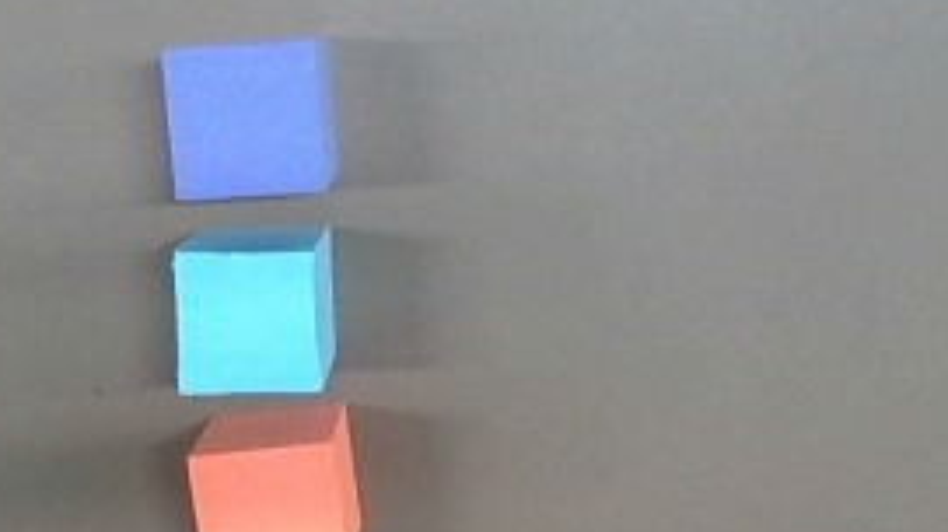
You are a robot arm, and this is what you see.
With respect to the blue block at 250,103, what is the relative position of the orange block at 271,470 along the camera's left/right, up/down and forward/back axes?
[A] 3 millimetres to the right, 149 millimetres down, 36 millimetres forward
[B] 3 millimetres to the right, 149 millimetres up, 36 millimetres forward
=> [A]
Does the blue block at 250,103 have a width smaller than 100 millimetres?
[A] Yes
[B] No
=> [A]
